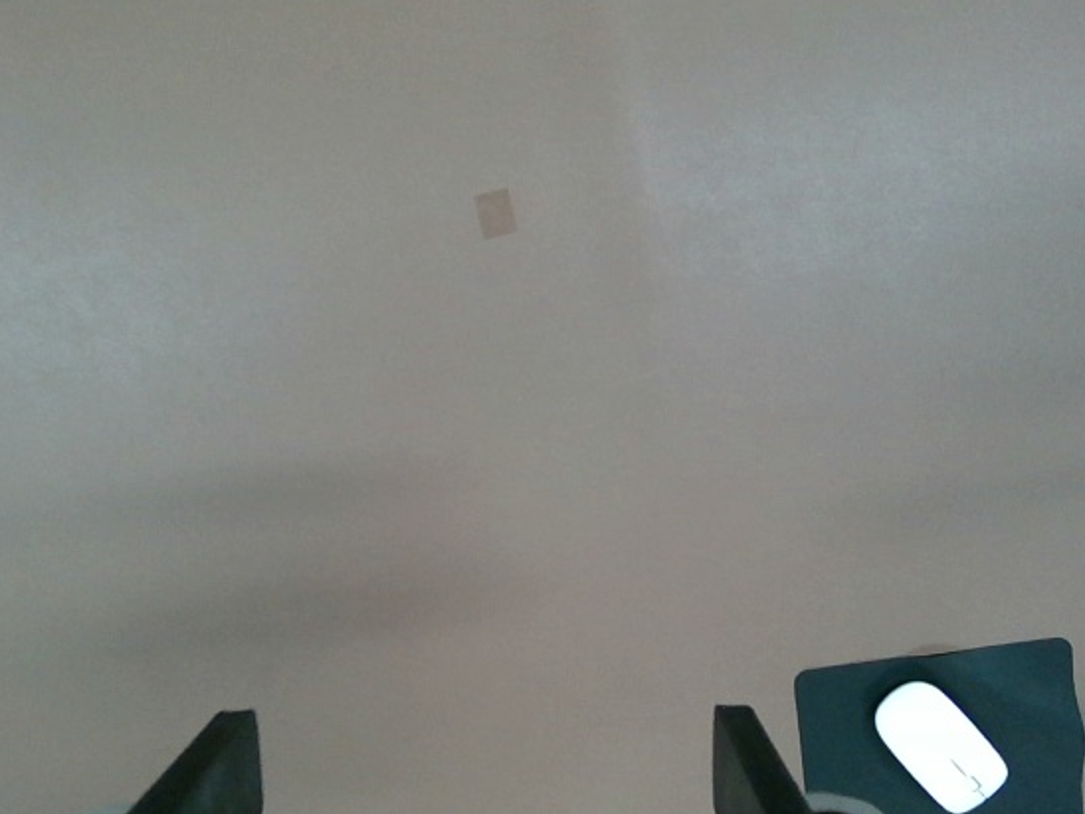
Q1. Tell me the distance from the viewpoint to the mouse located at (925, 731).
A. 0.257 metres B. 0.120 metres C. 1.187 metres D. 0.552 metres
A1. D.

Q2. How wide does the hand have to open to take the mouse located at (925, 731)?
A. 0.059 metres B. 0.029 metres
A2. A.

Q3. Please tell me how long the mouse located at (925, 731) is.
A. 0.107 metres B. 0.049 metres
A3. A.

